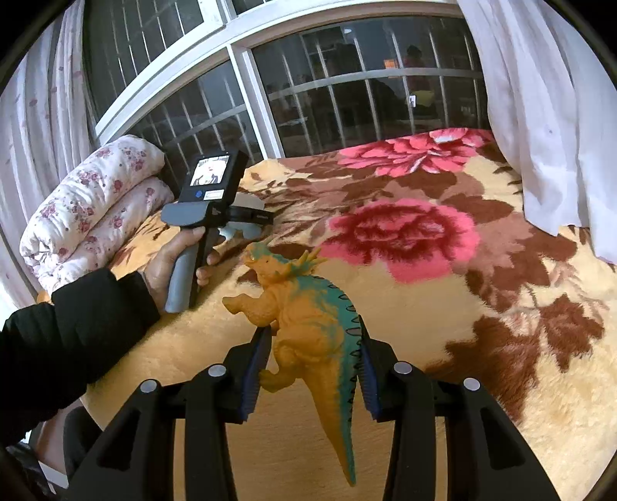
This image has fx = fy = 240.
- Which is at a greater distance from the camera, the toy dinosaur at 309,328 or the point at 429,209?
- the point at 429,209
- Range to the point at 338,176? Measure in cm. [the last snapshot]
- ~46.5 centimetres
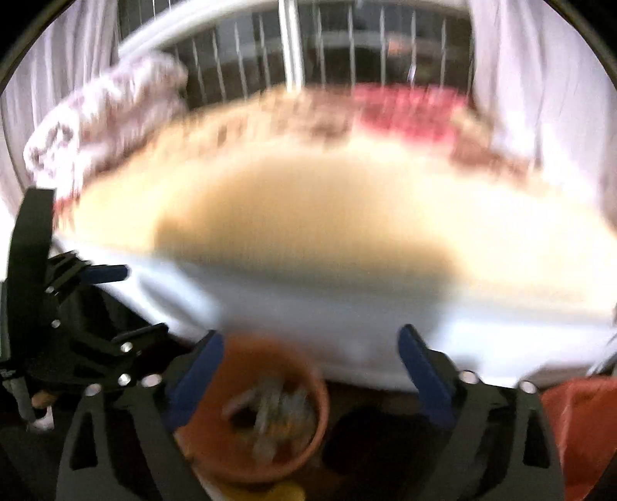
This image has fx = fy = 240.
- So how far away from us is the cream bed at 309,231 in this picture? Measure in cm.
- ~18.5 centimetres
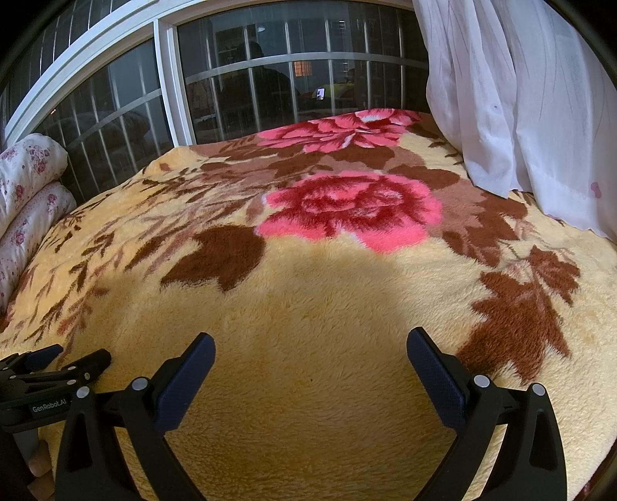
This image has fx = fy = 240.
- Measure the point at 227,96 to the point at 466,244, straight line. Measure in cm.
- ~66.9 centimetres
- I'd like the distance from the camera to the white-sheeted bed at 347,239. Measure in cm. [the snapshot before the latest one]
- ~17.8 centimetres
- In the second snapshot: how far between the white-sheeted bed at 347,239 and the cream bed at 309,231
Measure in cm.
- ~3.1 centimetres
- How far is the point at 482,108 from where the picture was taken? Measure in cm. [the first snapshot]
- ~43.3 centimetres
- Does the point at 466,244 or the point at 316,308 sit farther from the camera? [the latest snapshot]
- the point at 466,244
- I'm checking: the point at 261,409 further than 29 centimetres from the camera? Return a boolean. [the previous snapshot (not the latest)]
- true
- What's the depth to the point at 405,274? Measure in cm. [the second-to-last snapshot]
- ~18.3 centimetres
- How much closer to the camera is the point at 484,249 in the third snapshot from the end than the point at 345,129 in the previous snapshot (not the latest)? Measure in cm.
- 14.9 centimetres
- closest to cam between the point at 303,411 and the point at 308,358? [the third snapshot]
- the point at 303,411
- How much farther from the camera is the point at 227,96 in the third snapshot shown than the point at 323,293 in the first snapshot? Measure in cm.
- 40.1 centimetres
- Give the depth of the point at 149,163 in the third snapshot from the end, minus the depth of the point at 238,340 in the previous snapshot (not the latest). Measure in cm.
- 23.5 centimetres
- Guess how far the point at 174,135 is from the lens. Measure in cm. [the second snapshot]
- ~47.7 centimetres
